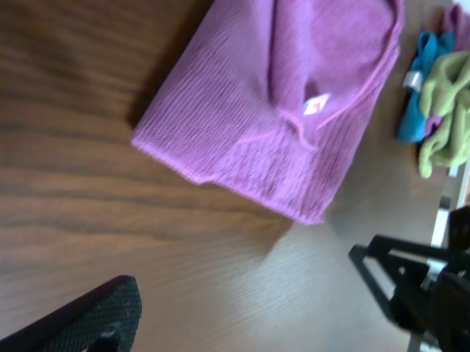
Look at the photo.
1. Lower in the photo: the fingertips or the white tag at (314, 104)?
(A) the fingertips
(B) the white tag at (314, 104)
(A)
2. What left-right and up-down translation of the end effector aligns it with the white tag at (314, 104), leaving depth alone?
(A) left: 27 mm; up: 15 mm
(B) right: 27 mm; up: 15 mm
(B)
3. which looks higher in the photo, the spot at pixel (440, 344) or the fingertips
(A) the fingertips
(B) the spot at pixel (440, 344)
(A)
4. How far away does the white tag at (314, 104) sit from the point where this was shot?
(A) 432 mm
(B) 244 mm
(B)
